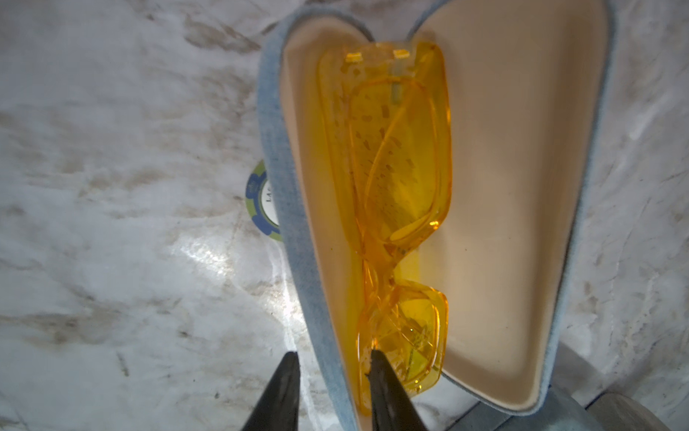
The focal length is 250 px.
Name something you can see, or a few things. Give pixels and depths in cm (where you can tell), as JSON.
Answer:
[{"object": "open glasses case", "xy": [504, 184]}, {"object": "poker chip", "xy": [259, 203], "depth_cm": 11.6}]

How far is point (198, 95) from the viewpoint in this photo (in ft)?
0.329

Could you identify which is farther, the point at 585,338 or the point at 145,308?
the point at 585,338

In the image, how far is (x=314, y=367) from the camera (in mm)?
152

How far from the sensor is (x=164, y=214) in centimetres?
11.3

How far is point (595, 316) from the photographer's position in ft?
0.538

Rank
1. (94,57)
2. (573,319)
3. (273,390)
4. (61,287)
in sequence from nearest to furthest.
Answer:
(273,390) → (94,57) → (61,287) → (573,319)

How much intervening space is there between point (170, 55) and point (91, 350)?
0.500ft

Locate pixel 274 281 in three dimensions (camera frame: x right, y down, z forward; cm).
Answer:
(-3.7, 3.3, 13.0)

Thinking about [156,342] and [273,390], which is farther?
[156,342]

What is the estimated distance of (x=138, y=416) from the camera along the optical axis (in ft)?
0.494

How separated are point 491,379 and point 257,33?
17.4cm

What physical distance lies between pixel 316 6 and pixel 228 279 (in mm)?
121

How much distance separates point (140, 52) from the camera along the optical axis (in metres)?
0.094

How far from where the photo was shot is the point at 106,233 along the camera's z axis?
0.113m

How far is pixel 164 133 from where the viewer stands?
10.3 centimetres

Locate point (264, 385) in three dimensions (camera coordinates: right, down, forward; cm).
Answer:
(-5.0, 10.1, 15.3)

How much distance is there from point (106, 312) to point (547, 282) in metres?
0.201
